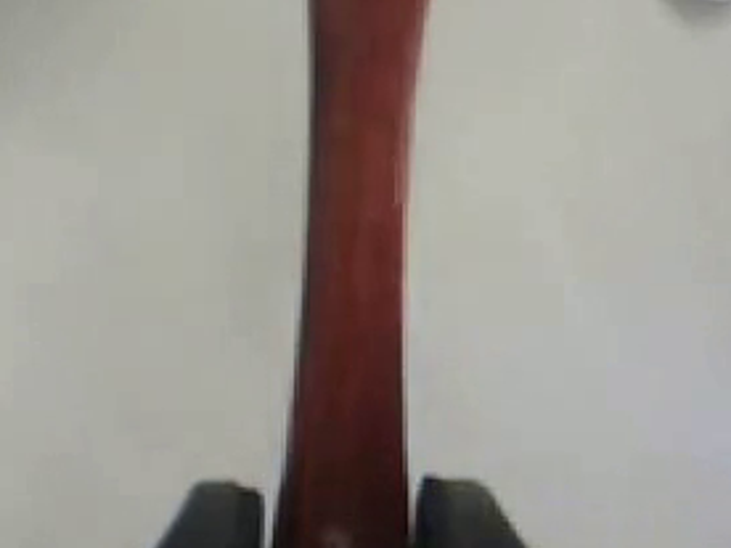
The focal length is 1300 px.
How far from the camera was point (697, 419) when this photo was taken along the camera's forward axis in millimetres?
439

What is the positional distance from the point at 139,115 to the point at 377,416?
0.555 ft

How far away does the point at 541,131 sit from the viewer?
343 millimetres

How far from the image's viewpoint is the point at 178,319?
28.3 centimetres

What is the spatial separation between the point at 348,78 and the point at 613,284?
297 millimetres

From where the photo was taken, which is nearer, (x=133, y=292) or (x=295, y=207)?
(x=133, y=292)

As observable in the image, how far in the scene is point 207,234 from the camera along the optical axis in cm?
28.0

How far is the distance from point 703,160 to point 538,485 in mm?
110

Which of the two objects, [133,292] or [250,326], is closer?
[133,292]

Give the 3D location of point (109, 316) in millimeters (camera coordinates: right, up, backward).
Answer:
(-53, -9, -270)

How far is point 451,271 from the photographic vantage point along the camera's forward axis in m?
0.336

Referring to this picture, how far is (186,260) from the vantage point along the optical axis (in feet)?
0.915

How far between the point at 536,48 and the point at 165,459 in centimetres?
13.8

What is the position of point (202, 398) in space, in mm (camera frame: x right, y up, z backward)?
(-37, -28, -294)

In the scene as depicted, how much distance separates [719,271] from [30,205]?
247 millimetres

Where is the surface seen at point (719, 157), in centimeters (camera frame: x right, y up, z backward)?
(10.9, 3.6, -40.2)

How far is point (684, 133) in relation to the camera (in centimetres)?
38.6

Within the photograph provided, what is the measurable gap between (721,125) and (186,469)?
0.660ft

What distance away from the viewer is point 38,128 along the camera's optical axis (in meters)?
0.246

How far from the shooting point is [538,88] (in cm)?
33.7
